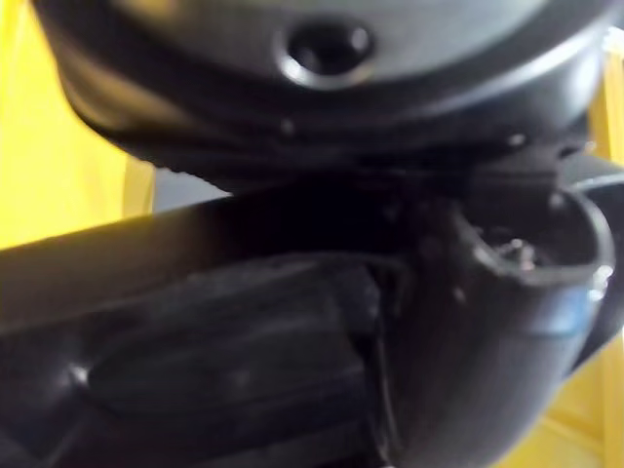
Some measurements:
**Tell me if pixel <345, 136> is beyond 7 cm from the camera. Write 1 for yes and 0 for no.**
0

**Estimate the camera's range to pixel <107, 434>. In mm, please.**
Around 67 mm.

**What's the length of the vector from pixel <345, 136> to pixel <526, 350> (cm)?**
4 cm or so.

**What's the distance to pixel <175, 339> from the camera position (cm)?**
Roughly 7 cm from the viewpoint.

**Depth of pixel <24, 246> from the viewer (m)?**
Maybe 0.07 m.

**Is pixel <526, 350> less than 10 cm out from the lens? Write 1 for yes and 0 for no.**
1

